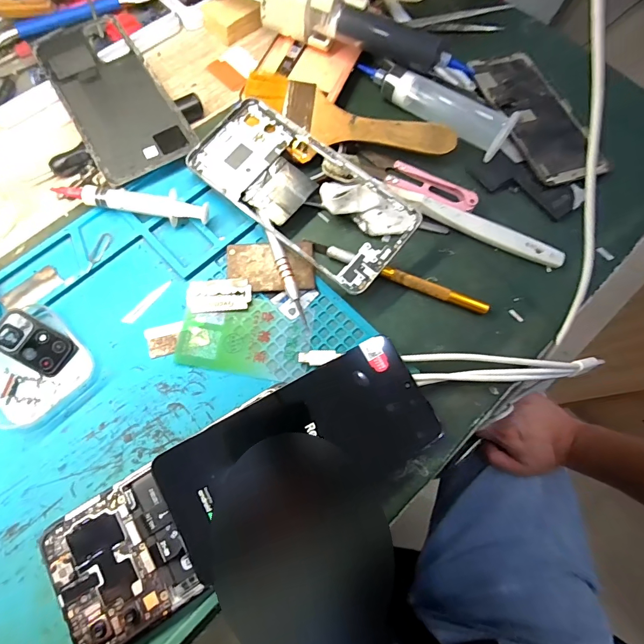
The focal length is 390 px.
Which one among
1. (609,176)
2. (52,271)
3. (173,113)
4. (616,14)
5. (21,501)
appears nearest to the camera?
(21,501)

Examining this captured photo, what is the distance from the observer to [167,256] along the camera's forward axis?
0.887 ft

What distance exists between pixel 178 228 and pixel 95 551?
0.206m

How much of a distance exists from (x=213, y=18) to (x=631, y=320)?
1.247 metres

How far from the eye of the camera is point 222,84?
13.04 inches

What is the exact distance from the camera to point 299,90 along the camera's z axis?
0.302 meters

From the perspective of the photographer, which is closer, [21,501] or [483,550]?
[21,501]

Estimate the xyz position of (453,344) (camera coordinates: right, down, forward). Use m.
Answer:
(0.088, 0.015, 0.274)

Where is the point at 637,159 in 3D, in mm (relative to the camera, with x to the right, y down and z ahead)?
(252, -132, 332)

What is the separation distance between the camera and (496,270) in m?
0.295

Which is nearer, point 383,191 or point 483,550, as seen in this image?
point 383,191

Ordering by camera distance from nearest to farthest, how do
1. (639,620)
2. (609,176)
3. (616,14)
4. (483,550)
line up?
(609,176) → (483,550) → (639,620) → (616,14)

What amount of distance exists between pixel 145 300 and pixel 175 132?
0.134 m

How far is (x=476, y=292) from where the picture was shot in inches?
11.42

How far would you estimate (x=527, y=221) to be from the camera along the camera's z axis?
310 millimetres

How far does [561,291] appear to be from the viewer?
0.292m

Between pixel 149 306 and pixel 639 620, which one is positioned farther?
pixel 639 620

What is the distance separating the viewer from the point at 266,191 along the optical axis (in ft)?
0.932

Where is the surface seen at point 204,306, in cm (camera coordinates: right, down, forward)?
(-8.0, -1.1, 26.1)

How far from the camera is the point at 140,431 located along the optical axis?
234mm

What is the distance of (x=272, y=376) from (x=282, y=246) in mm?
90

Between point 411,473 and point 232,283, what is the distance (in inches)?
6.56

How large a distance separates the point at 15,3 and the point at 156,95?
0.481ft
